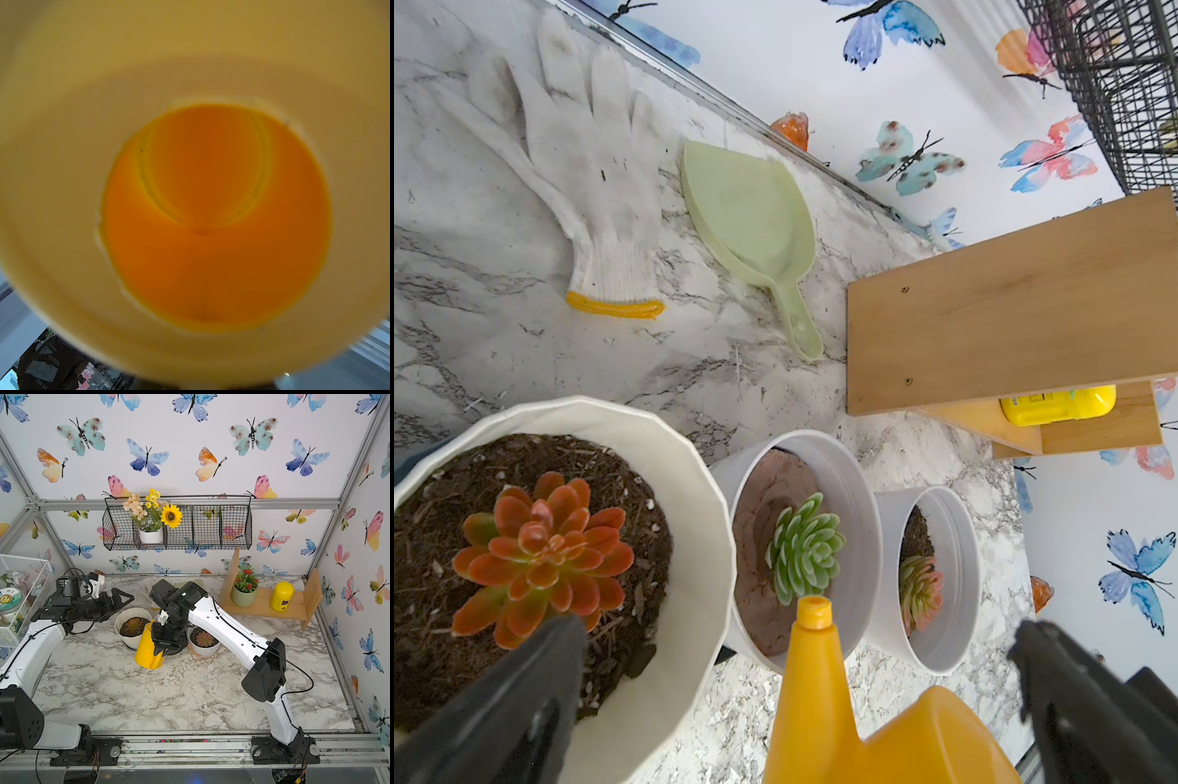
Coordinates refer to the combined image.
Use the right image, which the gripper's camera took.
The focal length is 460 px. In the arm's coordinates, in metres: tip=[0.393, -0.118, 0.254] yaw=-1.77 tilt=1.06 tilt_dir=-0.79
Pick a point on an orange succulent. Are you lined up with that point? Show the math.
Orange succulent: at (541, 554)
Spot straight below the gripper: (571, 605)
Offset right in the image ≈ -0.014 m
Offset up in the image ≈ 0.017 m
Image right, in the arm's axes = (cos(yaw), sin(yaw)) = (cos(-1.77), sin(-1.77)) = (-0.198, -0.980)
Image up, in the arm's axes = (-sin(yaw), cos(yaw)) = (0.980, -0.198)
Move = offset right · image right + offset up · image up = -0.014 · (-0.198, -0.980) + 0.017 · (0.980, -0.198) = (0.019, 0.010) m
Goal = tip + move = (0.393, -0.118) + (0.019, 0.010) = (0.412, -0.108) m
Distance to move = √(0.019² + 0.010²) = 0.021 m
Lined up (within 0.02 m)? 0.021 ≥ 0.02, so no
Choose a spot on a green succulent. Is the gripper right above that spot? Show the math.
Green succulent: at (803, 547)
Spot straight below the gripper: (571, 605)
Offset right in the image ≈ 0.126 m
Offset up in the image ≈ 0.021 m
Image right, in the arm's axes = (cos(yaw), sin(yaw)) = (cos(-1.77), sin(-1.77)) = (-0.198, -0.980)
Image up, in the arm's axes = (-sin(yaw), cos(yaw)) = (0.980, -0.198)
Move = offset right · image right + offset up · image up = 0.126 · (-0.198, -0.980) + 0.021 · (0.980, -0.198) = (-0.004, -0.128) m
Goal = tip + move = (0.393, -0.118) + (-0.004, -0.128) = (0.389, -0.246) m
Distance to move = √((-0.004)² + (-0.128)²) = 0.128 m
Lined up (within 0.02 m)? 0.128 ≥ 0.02, so no
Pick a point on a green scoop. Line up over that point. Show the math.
Green scoop: at (753, 228)
Spot straight below the gripper: (571, 605)
Offset right in the image ≈ 0.157 m
Offset up in the image ≈ 0.299 m
Image right, in the arm's axes = (cos(yaw), sin(yaw)) = (cos(-1.77), sin(-1.77)) = (-0.198, -0.980)
Image up, in the arm's axes = (-sin(yaw), cos(yaw)) = (0.980, -0.198)
Move = offset right · image right + offset up · image up = 0.157 · (-0.198, -0.980) + 0.299 · (0.980, -0.198) = (0.262, -0.213) m
Goal = tip + move = (0.393, -0.118) + (0.262, -0.213) = (0.655, -0.331) m
Distance to move = √(0.262² + (-0.213)²) = 0.338 m
Lined up already (within 0.02 m)? 0.338 ≥ 0.02, so no
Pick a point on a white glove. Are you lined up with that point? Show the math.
White glove: at (590, 177)
Spot straight below the gripper: (571, 605)
Offset right in the image ≈ 0.003 m
Offset up in the image ≈ 0.254 m
Image right, in the arm's axes = (cos(yaw), sin(yaw)) = (cos(-1.77), sin(-1.77)) = (-0.198, -0.980)
Image up, in the arm's axes = (-sin(yaw), cos(yaw)) = (0.980, -0.198)
Move = offset right · image right + offset up · image up = 0.003 · (-0.198, -0.980) + 0.254 · (0.980, -0.198) = (0.248, -0.053) m
Goal = tip + move = (0.393, -0.118) + (0.248, -0.053) = (0.641, -0.171) m
Distance to move = √(0.248² + (-0.053)²) = 0.254 m
Lined up (within 0.02 m)? 0.254 ≥ 0.02, so no
